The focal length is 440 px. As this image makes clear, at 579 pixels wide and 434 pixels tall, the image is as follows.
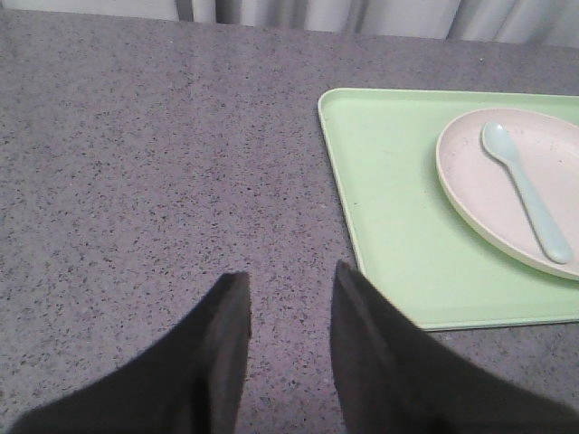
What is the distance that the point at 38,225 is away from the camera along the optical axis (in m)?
0.32

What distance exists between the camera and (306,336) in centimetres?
29.0

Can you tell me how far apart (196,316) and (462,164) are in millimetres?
374

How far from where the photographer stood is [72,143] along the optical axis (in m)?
0.38

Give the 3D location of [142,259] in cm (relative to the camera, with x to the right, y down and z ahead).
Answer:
(-10.4, 4.4, 31.3)

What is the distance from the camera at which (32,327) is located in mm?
272

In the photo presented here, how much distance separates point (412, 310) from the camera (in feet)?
1.02

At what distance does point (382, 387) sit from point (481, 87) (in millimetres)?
522

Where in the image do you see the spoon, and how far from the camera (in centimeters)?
(529, 193), 38.8 centimeters

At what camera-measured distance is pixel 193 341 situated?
7.9 centimetres

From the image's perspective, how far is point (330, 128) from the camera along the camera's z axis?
433 mm

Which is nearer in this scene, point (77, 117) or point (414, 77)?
point (77, 117)

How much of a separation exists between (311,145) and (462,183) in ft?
0.46

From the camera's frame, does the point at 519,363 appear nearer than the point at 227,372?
No

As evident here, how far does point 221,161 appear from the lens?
1.273 feet

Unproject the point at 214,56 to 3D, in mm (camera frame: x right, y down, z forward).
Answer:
(-84, -157, 498)

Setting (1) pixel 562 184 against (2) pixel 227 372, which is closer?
(2) pixel 227 372

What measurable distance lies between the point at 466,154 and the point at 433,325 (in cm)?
19.3
